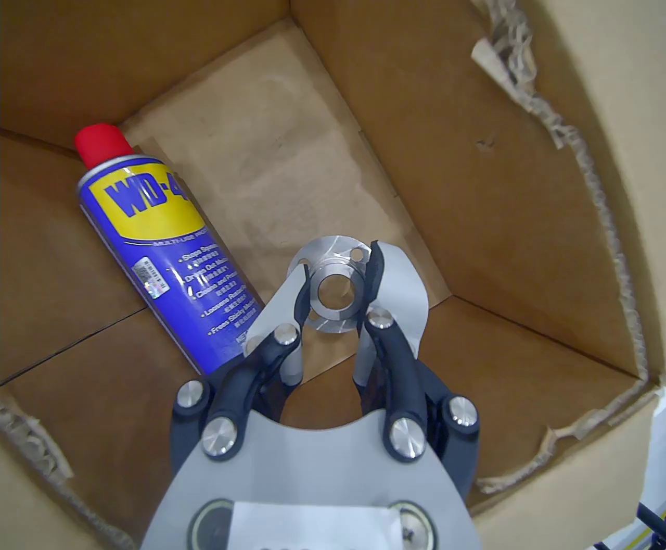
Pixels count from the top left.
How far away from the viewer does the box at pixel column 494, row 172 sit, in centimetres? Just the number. 11.2
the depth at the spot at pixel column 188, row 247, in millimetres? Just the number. 164
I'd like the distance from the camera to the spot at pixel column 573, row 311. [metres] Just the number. 0.114
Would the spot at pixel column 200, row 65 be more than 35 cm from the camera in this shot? No.
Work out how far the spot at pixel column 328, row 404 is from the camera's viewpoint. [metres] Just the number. 0.198
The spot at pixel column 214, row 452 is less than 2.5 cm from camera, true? No.
